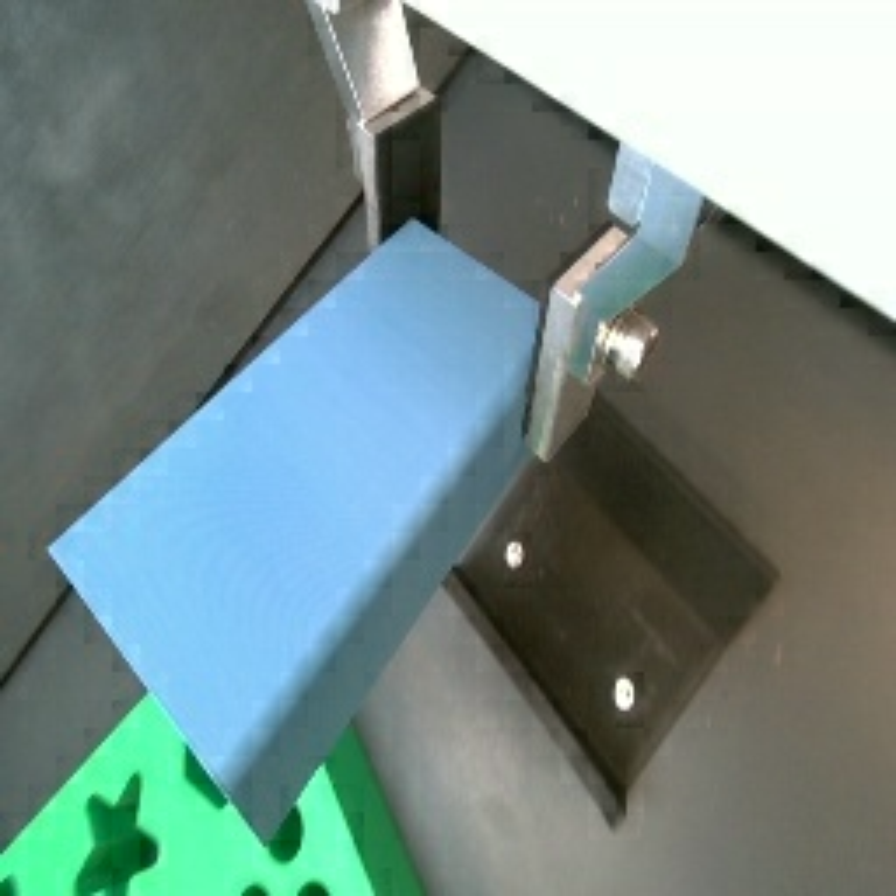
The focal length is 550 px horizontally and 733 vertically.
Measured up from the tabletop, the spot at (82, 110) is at 11.9 cm.
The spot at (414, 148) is 19.2 cm above the tabletop.
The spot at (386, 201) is 18.8 cm above the tabletop.
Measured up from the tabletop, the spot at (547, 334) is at 19.5 cm.
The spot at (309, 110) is 4.9 cm above the tabletop.
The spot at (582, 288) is 20.3 cm above the tabletop.
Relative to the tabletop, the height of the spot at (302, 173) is 3.4 cm.
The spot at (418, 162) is 18.9 cm above the tabletop.
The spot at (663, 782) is 0.0 cm above the tabletop.
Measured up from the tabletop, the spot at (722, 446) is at 0.0 cm.
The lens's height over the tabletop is 30.6 cm.
